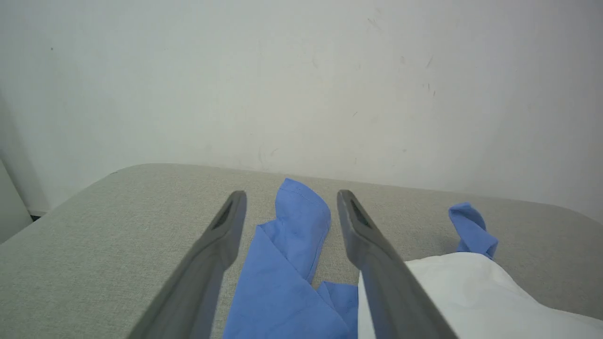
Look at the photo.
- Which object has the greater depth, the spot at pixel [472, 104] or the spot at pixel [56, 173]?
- The spot at pixel [56, 173].
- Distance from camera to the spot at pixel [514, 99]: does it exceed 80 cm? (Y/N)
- N.
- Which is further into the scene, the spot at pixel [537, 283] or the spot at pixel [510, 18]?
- The spot at pixel [510, 18].
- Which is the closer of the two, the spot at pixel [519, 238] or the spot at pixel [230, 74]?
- The spot at pixel [519, 238].
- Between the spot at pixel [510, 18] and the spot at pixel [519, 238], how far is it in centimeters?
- 47.2 cm.
